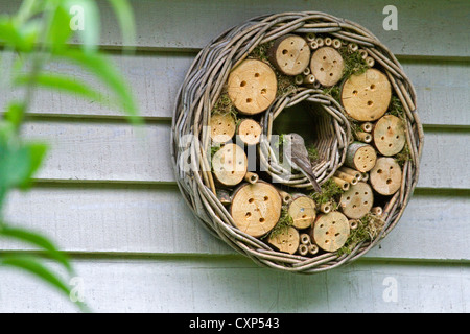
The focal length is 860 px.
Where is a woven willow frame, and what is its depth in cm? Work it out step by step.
Position in the image: (209, 93)
Endpoints: (209, 229), (347, 20)
Size in pixels = sqrt((347 - 209)^2 + (229 - 20)^2) = 250 px
Physical size ≈ 49.2 cm
Distance from the camera = focal length * physical size / size in pixels = 860 * 49.2 / 250 = 169.2 cm
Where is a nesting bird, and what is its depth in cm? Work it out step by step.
Position in the image: (300, 158)
Endpoints: (287, 135), (318, 191)
Size in pixels = sqrt((318 - 287)^2 + (191 - 135)^2) = 64 px
Physical size ≈ 13.0 cm
Distance from the camera = focal length * physical size / size in pixels = 860 * 13.0 / 64 = 174.7 cm
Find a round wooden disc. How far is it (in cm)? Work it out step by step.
Position in the image: (252, 87)
Endpoints: (248, 114), (256, 61)
Size in pixels = sqrt((256 - 248)^2 + (114 - 61)^2) = 54 px
Physical size ≈ 10.6 cm
Distance from the camera = focal length * physical size / size in pixels = 860 * 10.6 / 54 = 168.8 cm
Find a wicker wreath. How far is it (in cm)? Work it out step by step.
Position in the image: (326, 141)
Endpoints: (232, 28), (361, 254)
Size in pixels = sqrt((361 - 232)^2 + (254 - 28)^2) = 260 px
Physical size ≈ 52.1 cm
Distance from the camera = focal length * physical size / size in pixels = 860 * 52.1 / 260 = 172.3 cm
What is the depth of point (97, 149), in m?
1.81
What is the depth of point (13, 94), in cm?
180.6
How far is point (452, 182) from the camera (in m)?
1.88
